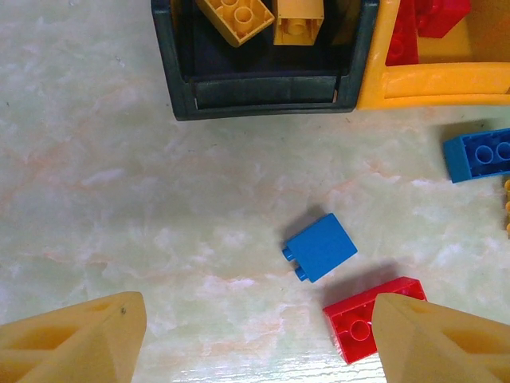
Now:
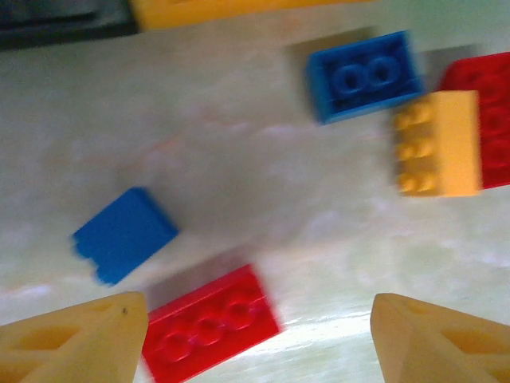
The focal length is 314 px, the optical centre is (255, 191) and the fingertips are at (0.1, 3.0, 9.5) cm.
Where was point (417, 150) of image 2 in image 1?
out of view
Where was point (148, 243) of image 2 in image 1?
[339, 255]
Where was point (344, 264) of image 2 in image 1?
[466, 285]
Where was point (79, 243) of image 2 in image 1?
[284, 250]
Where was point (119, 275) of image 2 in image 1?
[316, 276]
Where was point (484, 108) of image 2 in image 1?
out of view
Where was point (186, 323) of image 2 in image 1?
[359, 317]
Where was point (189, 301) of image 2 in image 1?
[360, 301]
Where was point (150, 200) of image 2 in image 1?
[340, 224]
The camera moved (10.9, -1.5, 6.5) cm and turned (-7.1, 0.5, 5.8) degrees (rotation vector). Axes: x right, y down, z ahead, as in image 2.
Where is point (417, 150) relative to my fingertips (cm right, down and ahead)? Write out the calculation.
In image 1: out of view, so can't triangulate
Depth by eye: about 14.9 cm
Right of the camera = (x - centre x) * depth / focal length = (417 - 255) * 14.9 / 314 = 7.7 cm
Down from the camera = (y - centre y) * depth / focal length = (150 - 191) * 14.9 / 314 = -1.9 cm
Offset = (right, down, depth) - fingertips = (7.7, -1.9, 14.9) - (0.1, 3.0, 9.5) = (7.6, -4.9, 5.4) cm
Between the fingers? no
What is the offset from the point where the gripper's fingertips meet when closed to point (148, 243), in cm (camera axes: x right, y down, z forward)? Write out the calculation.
In image 1: (339, 255)
Lens distortion: small
With the camera's turn undone = (339, 255) rotated by (7.1, -0.5, -5.8) degrees = (339, 207)
Parallax in x = 339 - 148 = 191 px
Pixels from centre = 339 - 255 = 84 px
Depth = (focal length * move right - pixels from centre * move ahead) / parallax = (314 * 10.9 - 84 * 6.5) / 191 = (3422.6 - 546) / 191 = 2876.6 / 191 = 15.1 cm
Right of the camera = (x - centre x) * depth / focal length = (148 - 255) * 15.1 / 314 = -5.1 cm
Down from the camera = (y - centre y) * depth / focal length = (243 - 191) * 15.1 / 314 = 2.5 cm
Offset = (right, down, depth) - fingertips = (-5.1, 2.5, 15.1) - (0.1, 3.0, 9.5) = (-5.2, -0.5, 5.6) cm
Between the fingers? no
